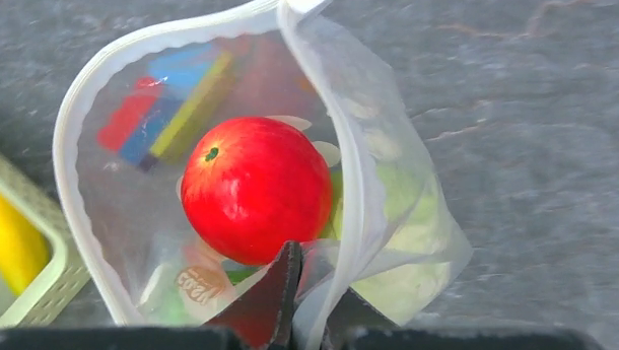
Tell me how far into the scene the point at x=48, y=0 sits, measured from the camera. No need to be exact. Approx. 39 centimeters.
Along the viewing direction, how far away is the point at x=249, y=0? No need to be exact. Approx. 39 centimeters.
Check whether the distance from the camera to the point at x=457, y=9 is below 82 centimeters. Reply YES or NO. YES.
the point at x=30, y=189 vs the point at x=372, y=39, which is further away The point at x=372, y=39.
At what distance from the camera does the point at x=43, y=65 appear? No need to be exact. Approx. 37 centimeters.
